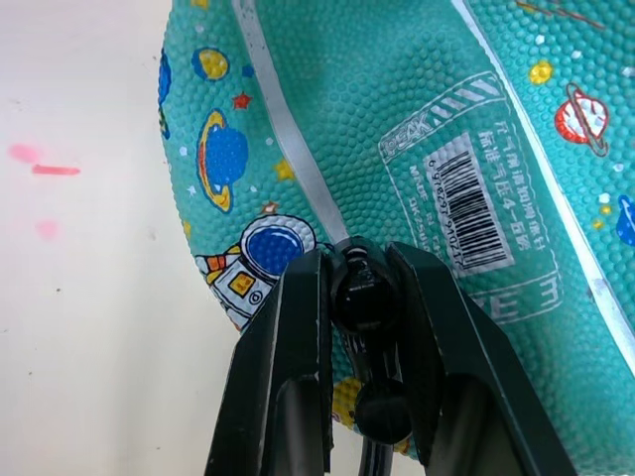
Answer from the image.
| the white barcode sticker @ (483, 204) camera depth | 87 mm |
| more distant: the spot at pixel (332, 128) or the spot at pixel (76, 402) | the spot at pixel (76, 402) |
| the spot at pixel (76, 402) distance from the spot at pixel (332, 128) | 126 mm |
